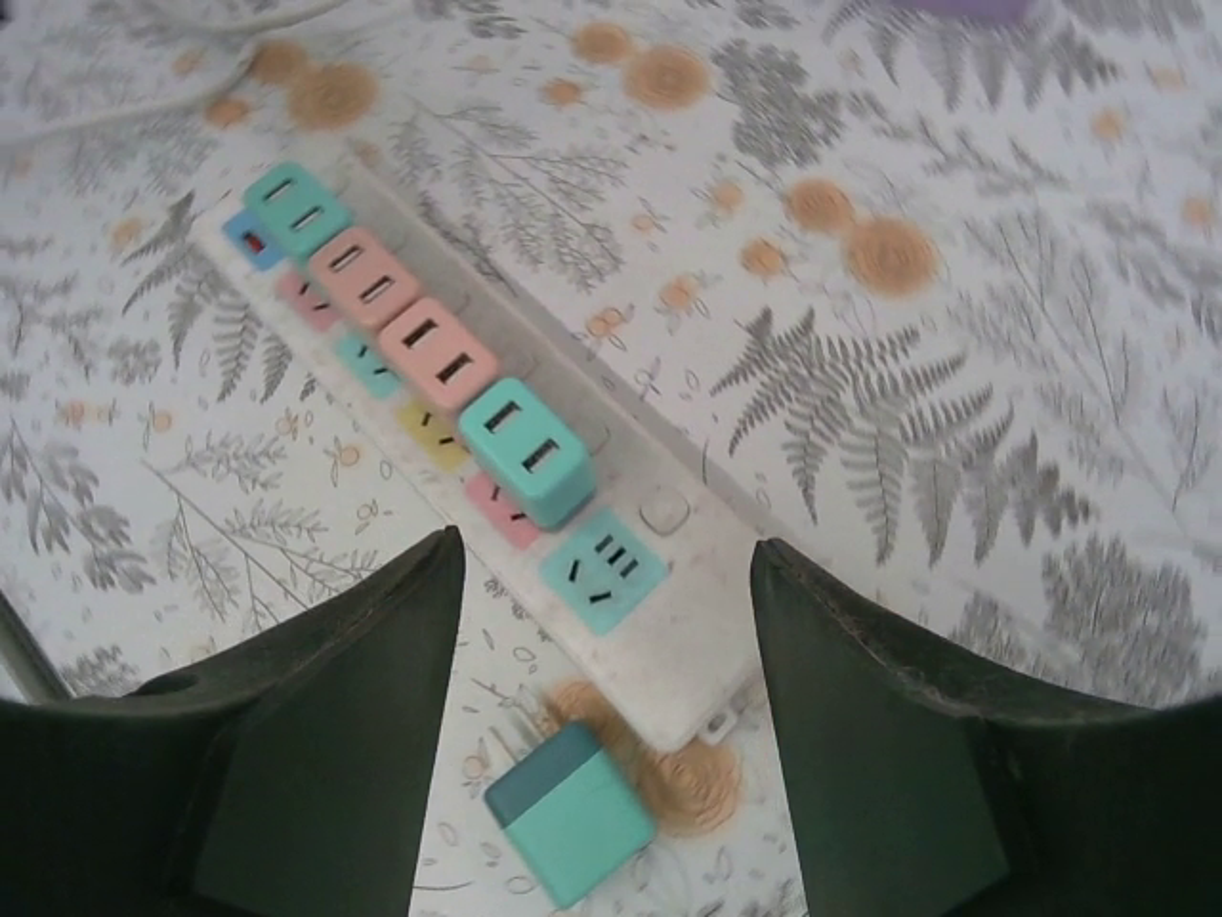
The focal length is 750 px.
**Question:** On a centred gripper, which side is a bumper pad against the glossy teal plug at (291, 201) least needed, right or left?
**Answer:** Right

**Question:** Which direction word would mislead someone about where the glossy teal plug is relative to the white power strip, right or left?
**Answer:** Right

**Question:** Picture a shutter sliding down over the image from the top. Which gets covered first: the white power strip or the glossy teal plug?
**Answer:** The glossy teal plug

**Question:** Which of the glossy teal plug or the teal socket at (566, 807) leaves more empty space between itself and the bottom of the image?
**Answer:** The glossy teal plug

